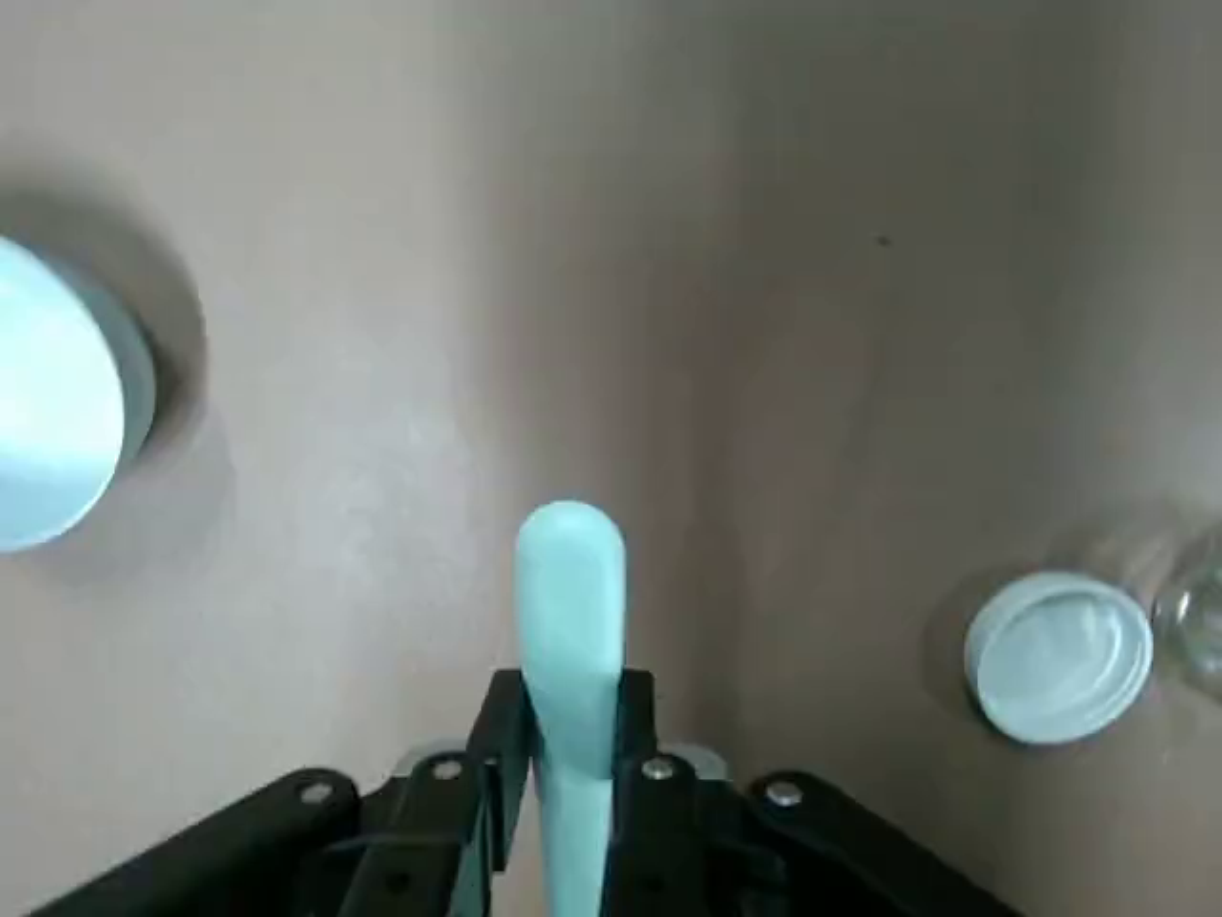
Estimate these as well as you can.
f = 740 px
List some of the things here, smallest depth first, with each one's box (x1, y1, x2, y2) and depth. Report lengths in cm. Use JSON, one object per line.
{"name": "white cup", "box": [0, 237, 157, 552], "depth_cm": 30.0}
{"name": "white round lid", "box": [964, 571, 1153, 745], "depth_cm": 35.8}

